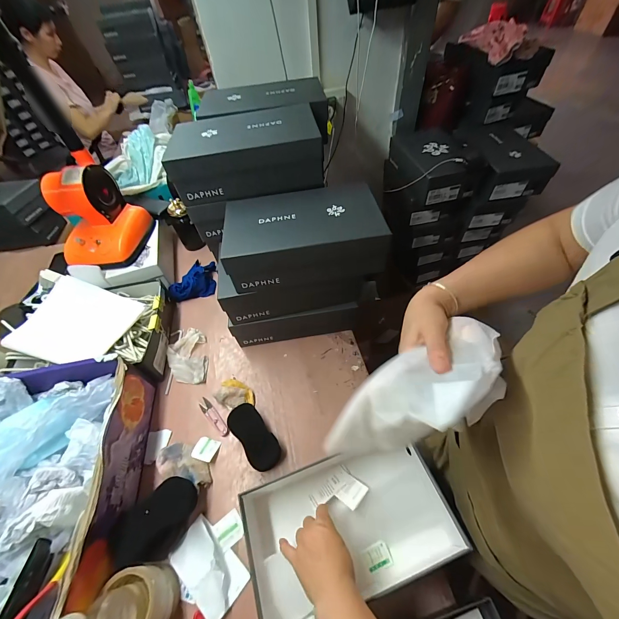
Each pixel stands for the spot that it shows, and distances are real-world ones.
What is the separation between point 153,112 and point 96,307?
59.88 inches

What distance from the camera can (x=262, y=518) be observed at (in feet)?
1.578

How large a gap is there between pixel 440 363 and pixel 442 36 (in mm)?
1778

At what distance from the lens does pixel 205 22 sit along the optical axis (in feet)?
2.923

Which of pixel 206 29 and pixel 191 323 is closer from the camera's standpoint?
pixel 191 323

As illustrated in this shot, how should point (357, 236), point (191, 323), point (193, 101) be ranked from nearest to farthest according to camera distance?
point (357, 236), point (191, 323), point (193, 101)

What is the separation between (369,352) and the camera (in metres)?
1.374

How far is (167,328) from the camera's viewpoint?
737mm

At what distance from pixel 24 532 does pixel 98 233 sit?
626 millimetres

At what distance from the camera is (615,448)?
0.623ft

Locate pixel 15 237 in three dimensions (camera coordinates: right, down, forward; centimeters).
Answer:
(-110.5, -27.2, 106.9)

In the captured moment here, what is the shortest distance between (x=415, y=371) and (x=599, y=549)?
173mm

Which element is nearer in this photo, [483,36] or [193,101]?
[483,36]

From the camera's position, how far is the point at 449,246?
3.494 feet

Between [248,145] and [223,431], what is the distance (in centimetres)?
59.9

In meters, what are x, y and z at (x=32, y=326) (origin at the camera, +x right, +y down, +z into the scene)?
(-0.646, 0.039, 0.663)

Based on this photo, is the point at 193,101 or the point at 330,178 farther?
the point at 193,101

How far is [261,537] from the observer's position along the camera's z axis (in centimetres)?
45.6

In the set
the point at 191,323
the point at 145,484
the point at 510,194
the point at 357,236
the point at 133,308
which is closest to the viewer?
the point at 357,236

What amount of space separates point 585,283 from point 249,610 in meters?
0.610

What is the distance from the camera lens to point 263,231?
0.524m

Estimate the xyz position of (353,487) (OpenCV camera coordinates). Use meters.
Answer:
(0.075, 0.302, 0.483)

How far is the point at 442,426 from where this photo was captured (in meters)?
0.243
